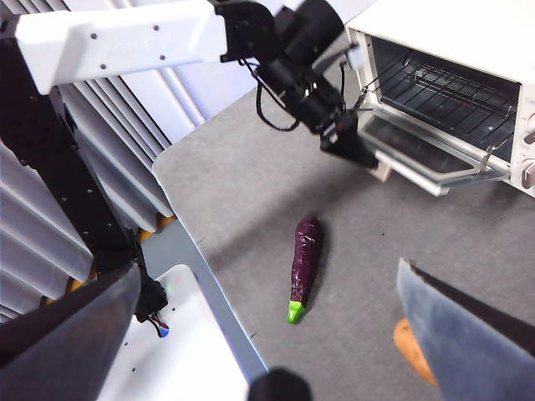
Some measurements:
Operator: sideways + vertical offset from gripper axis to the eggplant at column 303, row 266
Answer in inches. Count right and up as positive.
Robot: [2, -9]
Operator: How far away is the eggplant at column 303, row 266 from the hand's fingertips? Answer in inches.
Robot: 17
